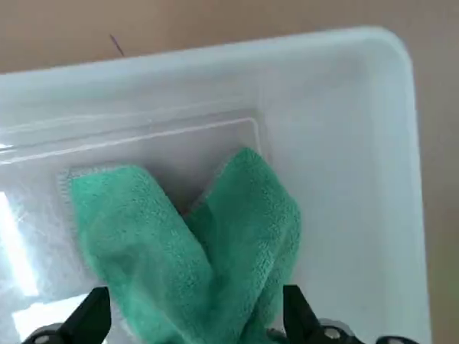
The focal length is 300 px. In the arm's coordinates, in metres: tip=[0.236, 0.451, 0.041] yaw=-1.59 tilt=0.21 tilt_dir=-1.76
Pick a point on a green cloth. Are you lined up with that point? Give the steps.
Green cloth: pixel (192, 251)
Going straight down, the gripper lands at: (199, 288)
Offset right in the image: about -0.002 m
Offset up in the image: about 0.021 m
Image right, in the arm's axes = (cos(yaw), sin(yaw)) = (cos(-1.59), sin(-1.59)) = (-0.019, -1.000)
Image up, in the arm's axes = (-sin(yaw), cos(yaw)) = (1.000, -0.019)
Move = offset right * image right + offset up * image up = -0.002 * (-0.019, -1.000) + 0.021 * (1.000, -0.019) = (0.021, 0.002) m
Goal = tip + move = (0.236, 0.451) + (0.021, 0.002) = (0.257, 0.453) m
Length of the move = sqrt(0.021^2 + 0.002^2) = 0.021 m
Lined up (within 0.02 m)? 0.021 >= 0.02, so no
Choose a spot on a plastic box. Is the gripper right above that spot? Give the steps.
Plastic box: pixel (366, 191)
Going straight down, the gripper lands at: (199, 288)
Offset right in the image: about 0.132 m
Offset up in the image: about 0.038 m
Image right, in the arm's axes = (cos(yaw), sin(yaw)) = (cos(-1.59), sin(-1.59)) = (-0.019, -1.000)
Image up, in the arm's axes = (-sin(yaw), cos(yaw)) = (1.000, -0.019)
Move = offset right * image right + offset up * image up = 0.132 * (-0.019, -1.000) + 0.038 * (1.000, -0.019) = (0.035, -0.133) m
Goal = tip + move = (0.236, 0.451) + (0.035, -0.133) = (0.271, 0.318) m
Length of the move = sqrt(0.035^2 + (-0.133)^2) = 0.138 m
Lined up (within 0.02 m)? 0.138 >= 0.02, so no
